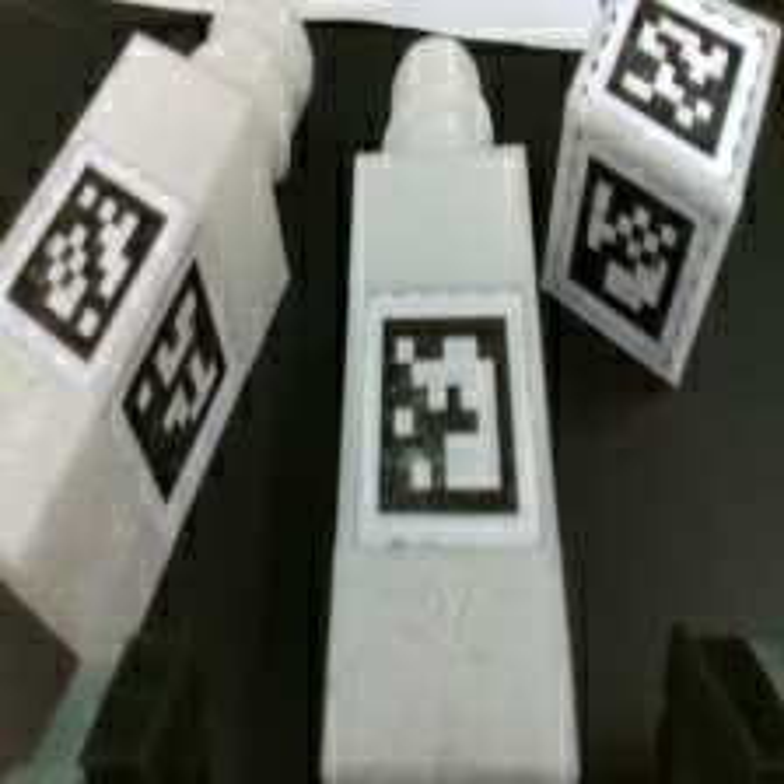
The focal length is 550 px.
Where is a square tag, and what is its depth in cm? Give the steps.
Pixel: (446, 425)
Opposite edges: (365, 418), (526, 418)
Size in pixels = 526 - 365 = 161 px
Real size ≈ 2.4 cm
Distance from the camera = focal length × real size / size in pixels = 550 × 2.4 / 161 = 8.2 cm
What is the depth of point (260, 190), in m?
0.12
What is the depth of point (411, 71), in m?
0.12
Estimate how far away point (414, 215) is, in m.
0.10
